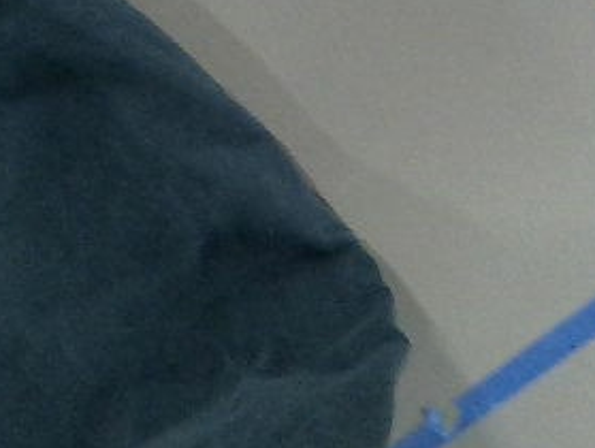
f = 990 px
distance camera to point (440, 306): 31.3 cm
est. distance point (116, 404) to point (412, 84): 12.7 cm
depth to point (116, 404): 28.3 cm
